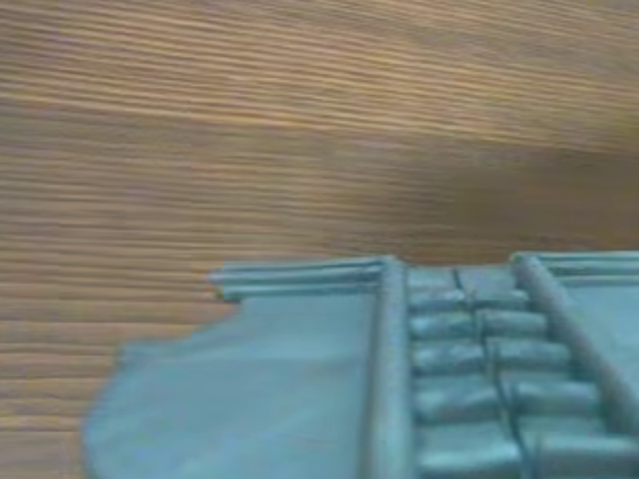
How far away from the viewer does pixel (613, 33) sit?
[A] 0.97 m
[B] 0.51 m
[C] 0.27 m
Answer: [C]
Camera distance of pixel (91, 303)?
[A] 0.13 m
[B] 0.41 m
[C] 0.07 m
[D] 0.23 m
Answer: [D]
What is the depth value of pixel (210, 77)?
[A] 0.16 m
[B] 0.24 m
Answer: [B]
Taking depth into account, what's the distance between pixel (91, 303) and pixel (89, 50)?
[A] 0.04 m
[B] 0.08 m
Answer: [B]
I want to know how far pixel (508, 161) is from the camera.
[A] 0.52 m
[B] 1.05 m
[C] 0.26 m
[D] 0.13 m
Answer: [C]
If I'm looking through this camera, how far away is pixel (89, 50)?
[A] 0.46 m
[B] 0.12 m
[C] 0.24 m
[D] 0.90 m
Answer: [C]
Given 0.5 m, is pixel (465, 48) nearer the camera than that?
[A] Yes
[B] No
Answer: [A]
